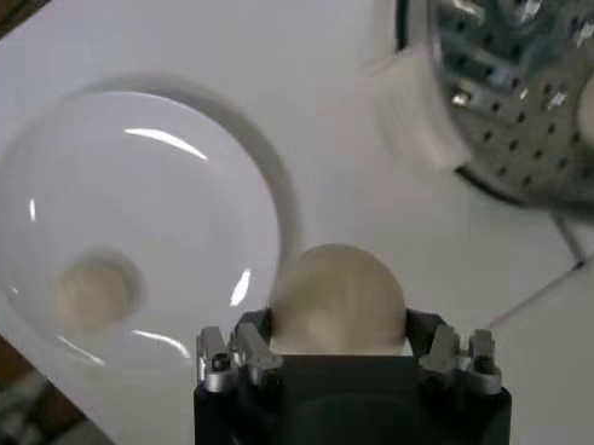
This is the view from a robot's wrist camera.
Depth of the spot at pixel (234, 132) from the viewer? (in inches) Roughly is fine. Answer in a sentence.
In camera coordinates, the spot at pixel (234, 132) has a depth of 18 in.

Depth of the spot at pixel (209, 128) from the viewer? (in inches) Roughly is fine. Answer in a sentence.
In camera coordinates, the spot at pixel (209, 128) has a depth of 17 in.

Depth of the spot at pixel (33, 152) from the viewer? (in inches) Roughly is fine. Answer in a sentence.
In camera coordinates, the spot at pixel (33, 152) has a depth of 17 in.

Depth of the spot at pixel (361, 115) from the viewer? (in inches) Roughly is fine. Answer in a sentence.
In camera coordinates, the spot at pixel (361, 115) has a depth of 18 in.

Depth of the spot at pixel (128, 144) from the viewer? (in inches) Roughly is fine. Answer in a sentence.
In camera coordinates, the spot at pixel (128, 144) has a depth of 17 in.

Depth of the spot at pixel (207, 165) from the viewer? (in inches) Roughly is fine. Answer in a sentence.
In camera coordinates, the spot at pixel (207, 165) has a depth of 18 in.

